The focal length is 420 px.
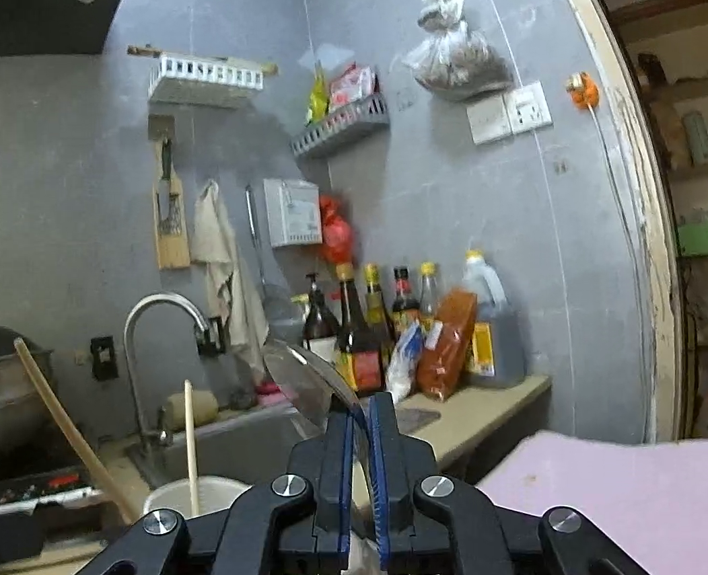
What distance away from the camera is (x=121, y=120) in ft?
2.434

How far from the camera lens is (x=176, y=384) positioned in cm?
78.3

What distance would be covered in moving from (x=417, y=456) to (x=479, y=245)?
761 mm

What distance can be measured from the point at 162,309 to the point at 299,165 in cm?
51.5

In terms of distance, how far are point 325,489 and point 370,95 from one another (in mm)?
953

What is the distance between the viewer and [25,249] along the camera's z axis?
601mm

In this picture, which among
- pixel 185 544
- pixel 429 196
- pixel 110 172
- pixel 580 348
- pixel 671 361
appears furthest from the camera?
pixel 429 196

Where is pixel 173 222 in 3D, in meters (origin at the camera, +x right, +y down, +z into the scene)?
(-0.375, -0.136, 0.802)

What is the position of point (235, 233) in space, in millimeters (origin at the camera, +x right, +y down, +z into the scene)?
(-269, -123, 910)

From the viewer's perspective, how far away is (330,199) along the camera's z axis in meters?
1.022

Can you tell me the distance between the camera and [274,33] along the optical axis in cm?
103.6

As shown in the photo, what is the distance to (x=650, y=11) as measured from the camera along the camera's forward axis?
1239mm

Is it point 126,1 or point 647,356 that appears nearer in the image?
point 647,356

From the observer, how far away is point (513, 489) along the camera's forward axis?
342mm

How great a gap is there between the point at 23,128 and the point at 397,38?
2.860 ft

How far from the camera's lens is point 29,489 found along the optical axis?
0.301 m

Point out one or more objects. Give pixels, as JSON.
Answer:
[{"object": "shiny steel spoon", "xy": [310, 387]}]

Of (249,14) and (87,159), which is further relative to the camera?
(249,14)
